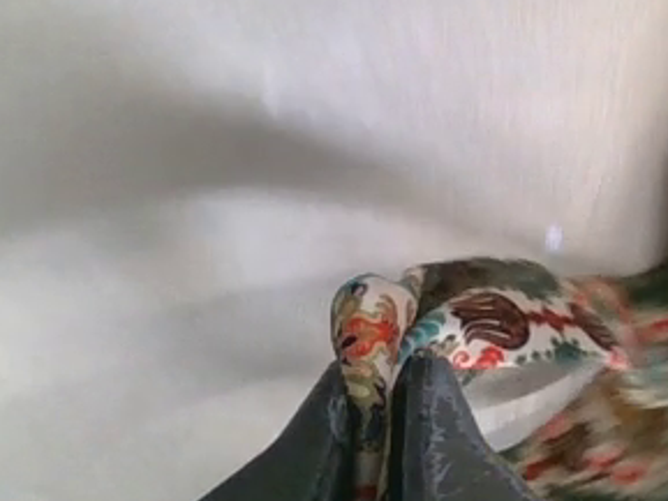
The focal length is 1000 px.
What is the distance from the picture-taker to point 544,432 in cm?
24.8

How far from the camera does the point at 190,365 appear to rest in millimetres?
206

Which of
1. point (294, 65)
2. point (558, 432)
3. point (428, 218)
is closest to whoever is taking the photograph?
point (294, 65)

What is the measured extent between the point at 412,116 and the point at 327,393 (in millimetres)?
89

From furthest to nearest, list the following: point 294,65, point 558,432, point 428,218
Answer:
point 558,432, point 428,218, point 294,65

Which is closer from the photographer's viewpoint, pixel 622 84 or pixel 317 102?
pixel 317 102

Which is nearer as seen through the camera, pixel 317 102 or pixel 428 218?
pixel 317 102

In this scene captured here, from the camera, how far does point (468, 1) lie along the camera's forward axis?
0.655 feet

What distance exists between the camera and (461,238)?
0.224m

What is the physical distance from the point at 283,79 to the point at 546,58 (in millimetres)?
62

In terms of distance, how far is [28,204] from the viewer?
0.179 meters

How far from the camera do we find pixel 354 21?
0.626 ft

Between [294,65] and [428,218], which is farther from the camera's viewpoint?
[428,218]

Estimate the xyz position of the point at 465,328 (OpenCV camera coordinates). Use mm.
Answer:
(23, 14, 173)

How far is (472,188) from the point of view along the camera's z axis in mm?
219

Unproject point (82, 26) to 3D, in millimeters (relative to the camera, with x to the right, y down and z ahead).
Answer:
(-42, -38, 171)

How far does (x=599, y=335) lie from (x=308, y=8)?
100 mm

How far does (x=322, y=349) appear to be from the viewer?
0.219 metres

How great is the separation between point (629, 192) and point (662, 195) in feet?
0.037

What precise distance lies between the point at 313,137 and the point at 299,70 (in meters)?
0.014

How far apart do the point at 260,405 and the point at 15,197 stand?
2.76 inches

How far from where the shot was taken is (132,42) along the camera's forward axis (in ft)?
0.575

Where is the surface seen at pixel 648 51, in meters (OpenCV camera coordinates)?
(0.074, -0.047, 0.225)
